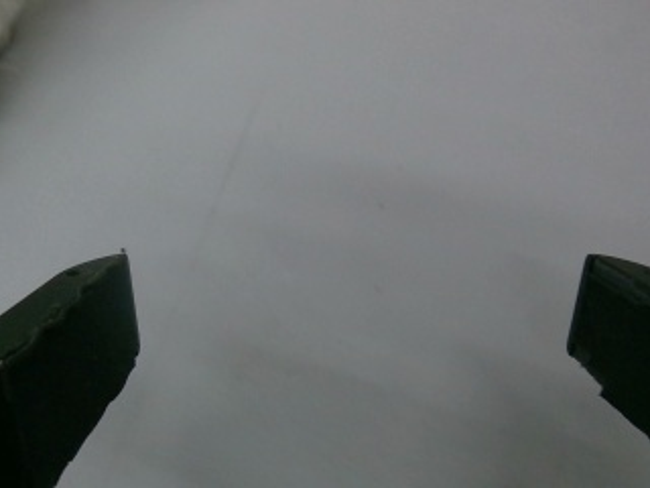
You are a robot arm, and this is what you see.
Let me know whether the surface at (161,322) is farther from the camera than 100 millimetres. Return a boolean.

true

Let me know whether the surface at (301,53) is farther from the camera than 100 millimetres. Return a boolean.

true

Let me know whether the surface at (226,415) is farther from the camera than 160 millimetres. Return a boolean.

false

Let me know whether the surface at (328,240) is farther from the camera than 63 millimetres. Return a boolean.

true

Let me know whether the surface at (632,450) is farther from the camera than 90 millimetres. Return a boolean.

true

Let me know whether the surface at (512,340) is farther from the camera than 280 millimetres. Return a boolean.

false

